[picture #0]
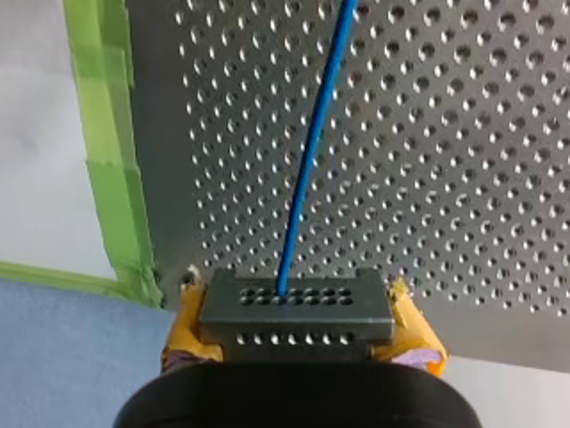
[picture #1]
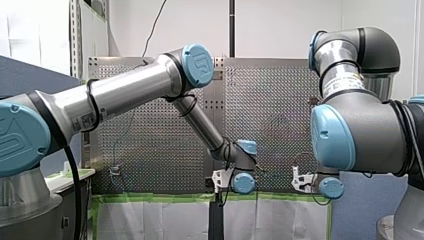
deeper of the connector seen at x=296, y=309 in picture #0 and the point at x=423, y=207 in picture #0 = The point at x=423, y=207 in picture #0.
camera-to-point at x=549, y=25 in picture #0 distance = 29.7 centimetres.
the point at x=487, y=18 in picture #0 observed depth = 30.1 centimetres.
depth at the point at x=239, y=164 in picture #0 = 38.9 centimetres.
